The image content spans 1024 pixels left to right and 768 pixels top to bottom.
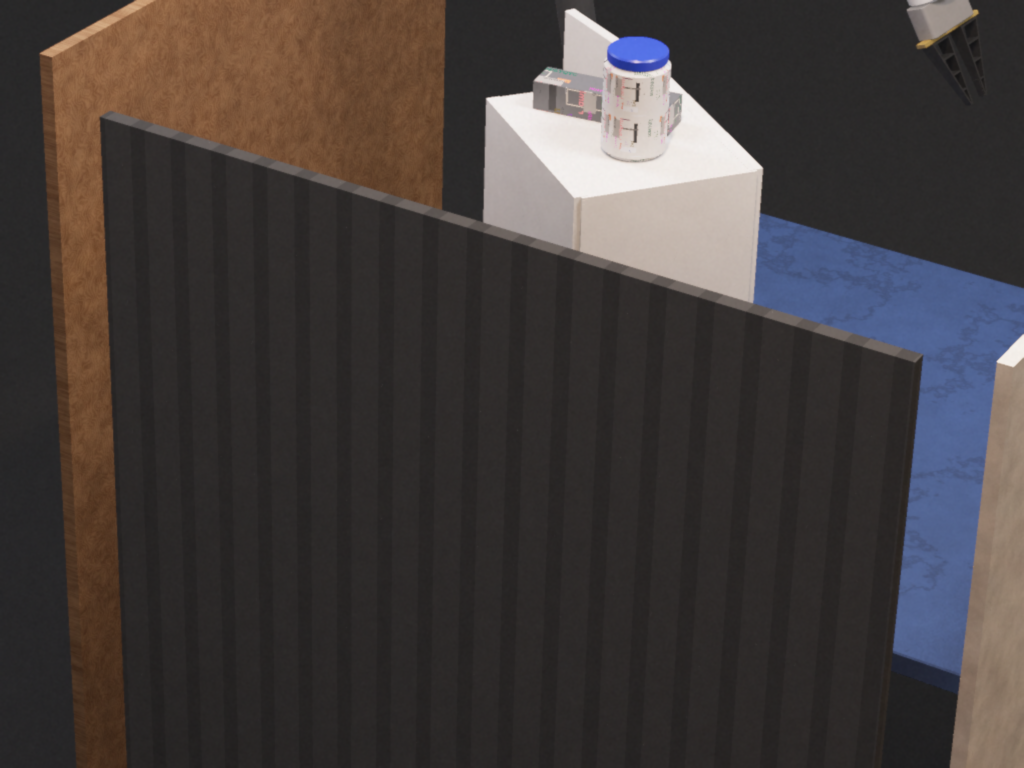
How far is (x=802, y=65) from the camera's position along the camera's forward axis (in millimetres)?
7308

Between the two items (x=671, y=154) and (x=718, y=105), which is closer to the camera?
(x=671, y=154)

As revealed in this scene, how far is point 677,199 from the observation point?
3.895 metres

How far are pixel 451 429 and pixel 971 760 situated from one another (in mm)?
761

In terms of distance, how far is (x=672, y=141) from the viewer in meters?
3.983

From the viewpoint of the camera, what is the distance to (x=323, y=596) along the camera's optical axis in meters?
3.879

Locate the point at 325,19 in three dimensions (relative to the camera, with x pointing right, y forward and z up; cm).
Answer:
(-27.0, 469.1, 52.8)

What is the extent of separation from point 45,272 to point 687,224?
106.09 inches

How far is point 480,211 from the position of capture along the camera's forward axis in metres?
6.641

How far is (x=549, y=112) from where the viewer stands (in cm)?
404.6

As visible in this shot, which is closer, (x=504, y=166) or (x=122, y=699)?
(x=504, y=166)

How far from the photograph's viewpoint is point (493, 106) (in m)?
4.056

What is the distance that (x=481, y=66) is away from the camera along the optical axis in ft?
23.813

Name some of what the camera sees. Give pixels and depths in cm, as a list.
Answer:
- jar (635, 99): 388.3 cm

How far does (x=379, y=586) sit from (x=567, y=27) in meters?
0.906

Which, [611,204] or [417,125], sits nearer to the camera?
[611,204]

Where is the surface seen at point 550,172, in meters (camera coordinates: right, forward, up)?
(0.046, 3.904, 0.255)

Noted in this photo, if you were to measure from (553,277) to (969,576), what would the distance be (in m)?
0.804
